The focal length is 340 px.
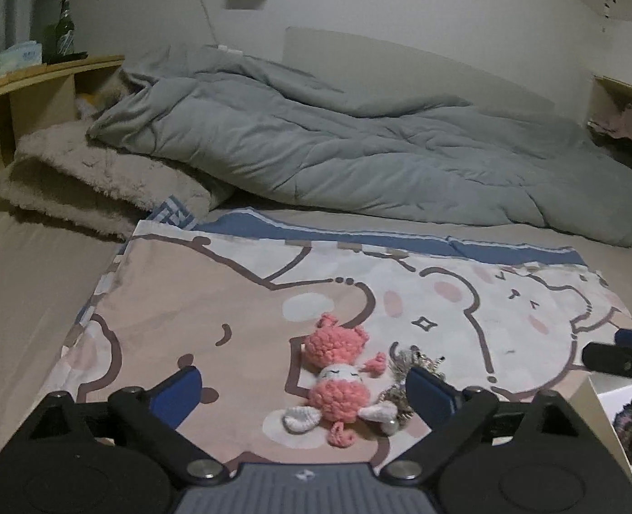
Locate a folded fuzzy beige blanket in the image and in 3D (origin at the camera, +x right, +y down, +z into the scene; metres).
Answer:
[92, 187], at (-0.374, -0.127, 0.474)

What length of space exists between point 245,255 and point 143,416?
1.330ft

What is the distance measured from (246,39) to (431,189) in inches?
30.74

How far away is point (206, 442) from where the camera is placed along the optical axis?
253 mm

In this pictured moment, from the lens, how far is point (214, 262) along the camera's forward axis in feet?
1.468

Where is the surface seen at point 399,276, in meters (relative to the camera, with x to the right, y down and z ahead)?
(0.122, 0.028, 0.488)

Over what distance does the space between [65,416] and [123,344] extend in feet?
0.957

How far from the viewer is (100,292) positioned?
36.9cm

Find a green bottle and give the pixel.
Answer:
[63, 28]

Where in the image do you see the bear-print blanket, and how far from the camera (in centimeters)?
(223, 314), 39.1 centimeters

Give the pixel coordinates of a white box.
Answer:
(595, 396)

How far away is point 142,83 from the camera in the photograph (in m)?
0.479

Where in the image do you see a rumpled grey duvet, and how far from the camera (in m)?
(373, 160), 0.703 m

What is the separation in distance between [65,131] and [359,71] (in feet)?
2.978

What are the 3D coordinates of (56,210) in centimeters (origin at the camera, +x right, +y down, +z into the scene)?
(-47.2, -10.0, 48.4)

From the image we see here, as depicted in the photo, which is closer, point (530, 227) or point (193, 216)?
point (193, 216)

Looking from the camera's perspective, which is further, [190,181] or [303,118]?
[303,118]

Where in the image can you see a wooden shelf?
[8,87]

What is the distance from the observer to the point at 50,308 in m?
0.352

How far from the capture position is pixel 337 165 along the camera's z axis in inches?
26.44

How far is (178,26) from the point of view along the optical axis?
874mm

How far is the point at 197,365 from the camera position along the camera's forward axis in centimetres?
32.4

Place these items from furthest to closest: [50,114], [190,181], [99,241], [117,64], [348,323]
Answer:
[117,64], [50,114], [190,181], [99,241], [348,323]
